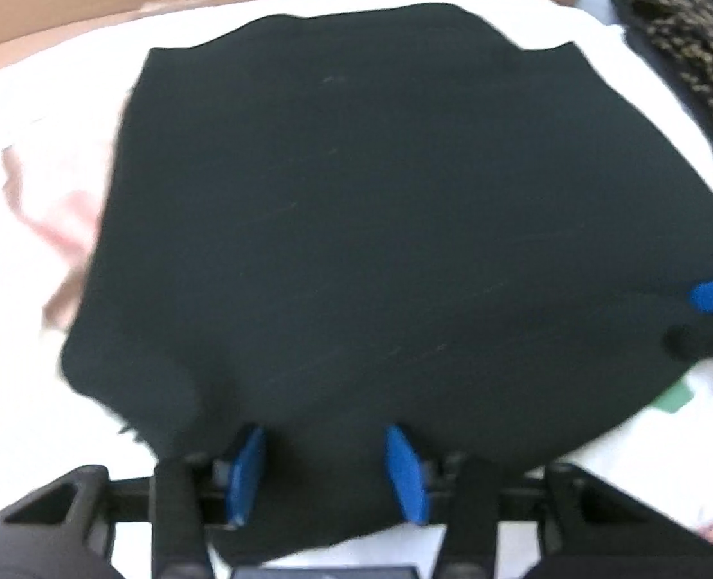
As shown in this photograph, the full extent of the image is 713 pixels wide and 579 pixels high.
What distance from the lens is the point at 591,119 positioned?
0.857 ft

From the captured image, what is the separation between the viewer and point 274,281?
0.190m

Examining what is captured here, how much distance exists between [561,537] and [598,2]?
0.563m

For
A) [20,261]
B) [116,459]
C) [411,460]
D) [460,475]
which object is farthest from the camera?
[20,261]

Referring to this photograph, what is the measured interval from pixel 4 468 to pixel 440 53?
0.326 metres

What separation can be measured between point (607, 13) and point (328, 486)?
1.859ft

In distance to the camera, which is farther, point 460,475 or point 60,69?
point 60,69

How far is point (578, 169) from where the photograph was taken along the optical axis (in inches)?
9.39

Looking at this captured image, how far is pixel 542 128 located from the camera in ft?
0.819

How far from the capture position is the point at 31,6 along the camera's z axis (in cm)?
32.4

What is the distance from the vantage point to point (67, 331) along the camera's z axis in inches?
6.96

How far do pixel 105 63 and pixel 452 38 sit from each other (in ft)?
0.801

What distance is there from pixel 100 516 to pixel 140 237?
0.151 m

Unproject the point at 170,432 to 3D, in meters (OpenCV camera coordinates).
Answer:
(-0.068, 0.052, 0.158)

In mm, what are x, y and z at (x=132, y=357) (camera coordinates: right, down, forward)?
(-89, 26, 172)

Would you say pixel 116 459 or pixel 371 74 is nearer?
pixel 116 459

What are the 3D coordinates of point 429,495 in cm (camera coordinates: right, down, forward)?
(1.6, 4.5, 9.7)

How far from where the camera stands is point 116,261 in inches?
7.56

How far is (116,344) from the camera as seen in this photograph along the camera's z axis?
0.173 m

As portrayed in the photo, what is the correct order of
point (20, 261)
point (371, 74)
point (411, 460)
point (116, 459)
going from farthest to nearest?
point (371, 74), point (20, 261), point (116, 459), point (411, 460)

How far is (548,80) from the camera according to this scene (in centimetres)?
27.2

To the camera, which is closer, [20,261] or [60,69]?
[20,261]

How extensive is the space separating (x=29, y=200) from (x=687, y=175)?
0.407m
